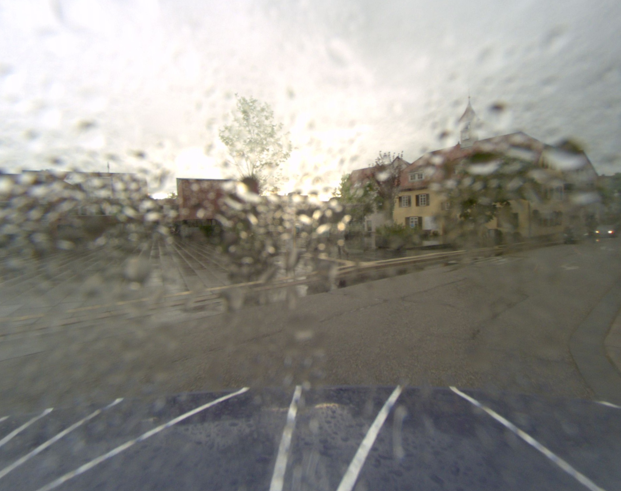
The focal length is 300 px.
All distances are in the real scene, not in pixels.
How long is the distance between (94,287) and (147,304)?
3.14 m

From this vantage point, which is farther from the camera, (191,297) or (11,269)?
(11,269)

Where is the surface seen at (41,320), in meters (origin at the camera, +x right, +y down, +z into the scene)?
(-5.38, 1.49, 5.84)

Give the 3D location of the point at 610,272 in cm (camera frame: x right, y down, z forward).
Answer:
(1103, 98, 1155)

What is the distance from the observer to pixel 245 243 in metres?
12.8

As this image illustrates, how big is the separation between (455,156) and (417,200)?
7.68 meters

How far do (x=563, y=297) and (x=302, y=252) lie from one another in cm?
1233

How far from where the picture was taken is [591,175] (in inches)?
2522

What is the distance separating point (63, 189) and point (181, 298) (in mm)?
54939

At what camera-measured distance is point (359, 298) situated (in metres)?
8.12

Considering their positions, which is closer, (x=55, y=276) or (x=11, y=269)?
(x=55, y=276)

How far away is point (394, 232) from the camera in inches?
727

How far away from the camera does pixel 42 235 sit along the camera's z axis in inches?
1675

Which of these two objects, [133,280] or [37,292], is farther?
[133,280]

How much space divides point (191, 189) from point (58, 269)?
39.4 meters

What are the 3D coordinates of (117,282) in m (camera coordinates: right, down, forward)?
(-6.37, 1.20, 9.67)

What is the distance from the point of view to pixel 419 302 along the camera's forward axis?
758cm

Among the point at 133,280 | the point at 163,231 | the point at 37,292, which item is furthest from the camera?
the point at 163,231

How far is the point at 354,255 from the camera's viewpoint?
18.4m

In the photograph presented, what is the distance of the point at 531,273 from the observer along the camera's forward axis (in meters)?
11.7

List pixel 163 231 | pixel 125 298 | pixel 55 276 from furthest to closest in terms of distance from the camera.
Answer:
pixel 163 231 > pixel 55 276 > pixel 125 298

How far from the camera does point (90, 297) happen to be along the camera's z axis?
768 cm

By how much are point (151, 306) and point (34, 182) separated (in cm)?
5125
